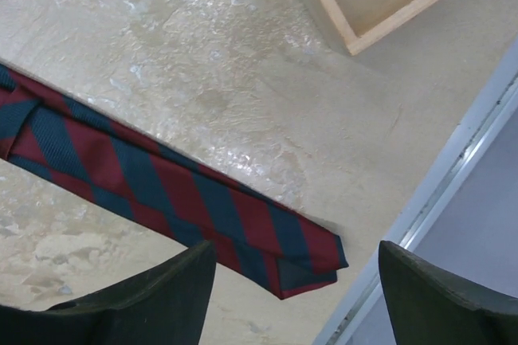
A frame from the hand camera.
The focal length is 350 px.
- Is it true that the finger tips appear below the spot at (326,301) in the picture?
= no
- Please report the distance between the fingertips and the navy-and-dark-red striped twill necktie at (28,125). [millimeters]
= 183
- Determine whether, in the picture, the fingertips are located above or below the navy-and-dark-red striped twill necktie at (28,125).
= below
